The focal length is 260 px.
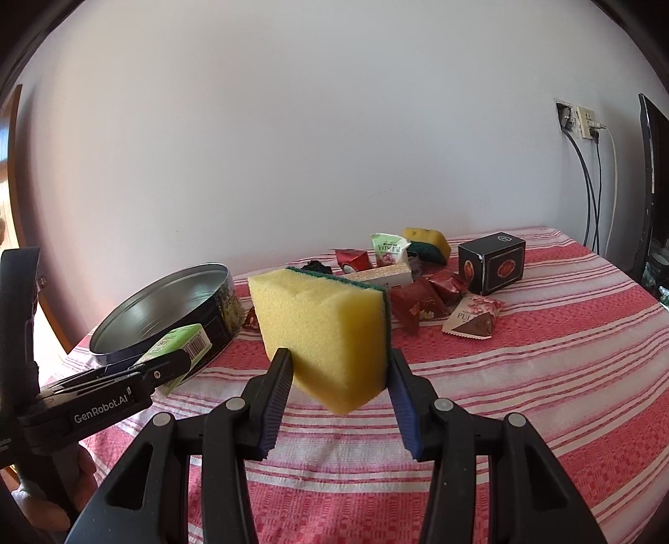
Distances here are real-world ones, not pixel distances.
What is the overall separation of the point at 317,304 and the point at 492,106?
1.784 feet

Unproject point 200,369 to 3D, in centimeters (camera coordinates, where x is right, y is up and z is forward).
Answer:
(-16.2, -9.7, 26.3)

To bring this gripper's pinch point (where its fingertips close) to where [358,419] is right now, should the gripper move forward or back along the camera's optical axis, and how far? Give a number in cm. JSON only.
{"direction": "forward", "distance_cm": 5.0}

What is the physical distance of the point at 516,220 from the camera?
0.45m

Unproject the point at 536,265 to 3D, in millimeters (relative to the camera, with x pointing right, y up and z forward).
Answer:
(308, 35, 309)

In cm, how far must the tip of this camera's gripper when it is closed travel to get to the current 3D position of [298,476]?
9.8

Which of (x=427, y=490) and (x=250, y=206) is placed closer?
(x=427, y=490)

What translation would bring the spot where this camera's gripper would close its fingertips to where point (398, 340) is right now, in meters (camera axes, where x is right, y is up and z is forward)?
(0.060, -0.016, 0.121)

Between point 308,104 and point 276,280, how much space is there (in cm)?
40.5

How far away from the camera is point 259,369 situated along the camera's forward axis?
9.91 inches

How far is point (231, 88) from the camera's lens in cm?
34.3

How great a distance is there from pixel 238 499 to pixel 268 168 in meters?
0.48

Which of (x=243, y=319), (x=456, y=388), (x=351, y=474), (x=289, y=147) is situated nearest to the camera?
(x=351, y=474)

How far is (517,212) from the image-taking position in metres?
0.44

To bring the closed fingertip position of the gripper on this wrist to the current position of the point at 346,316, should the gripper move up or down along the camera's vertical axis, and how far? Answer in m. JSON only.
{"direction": "up", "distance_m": 0.027}

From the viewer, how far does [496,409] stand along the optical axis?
0.15m

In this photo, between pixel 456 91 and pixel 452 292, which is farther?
pixel 456 91

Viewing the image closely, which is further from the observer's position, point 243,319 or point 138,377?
point 243,319

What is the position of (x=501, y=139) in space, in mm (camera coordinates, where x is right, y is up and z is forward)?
(331, 298, 374)

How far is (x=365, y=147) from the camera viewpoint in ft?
1.33

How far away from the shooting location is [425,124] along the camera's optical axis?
0.38m

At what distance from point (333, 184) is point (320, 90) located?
0.605 ft

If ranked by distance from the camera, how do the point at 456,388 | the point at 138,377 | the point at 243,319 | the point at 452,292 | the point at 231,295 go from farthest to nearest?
the point at 243,319
the point at 231,295
the point at 452,292
the point at 456,388
the point at 138,377

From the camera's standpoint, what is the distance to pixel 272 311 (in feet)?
0.38

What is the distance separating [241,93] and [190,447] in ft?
1.71

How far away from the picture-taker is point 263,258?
0.51 meters

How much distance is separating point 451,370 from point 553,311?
0.16 meters
